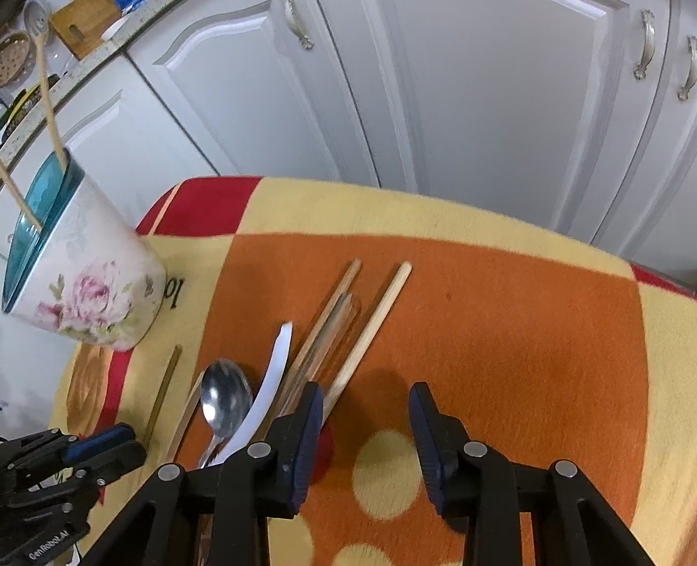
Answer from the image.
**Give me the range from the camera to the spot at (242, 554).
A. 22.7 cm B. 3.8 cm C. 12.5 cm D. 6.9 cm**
B

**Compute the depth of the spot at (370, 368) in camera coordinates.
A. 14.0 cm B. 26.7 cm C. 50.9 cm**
A

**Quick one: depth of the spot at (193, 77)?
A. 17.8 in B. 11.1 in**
A

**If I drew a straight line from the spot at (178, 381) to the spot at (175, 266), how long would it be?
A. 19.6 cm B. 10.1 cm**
B

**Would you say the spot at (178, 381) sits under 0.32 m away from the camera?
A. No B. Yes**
B

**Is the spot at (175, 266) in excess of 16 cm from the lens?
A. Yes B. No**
A

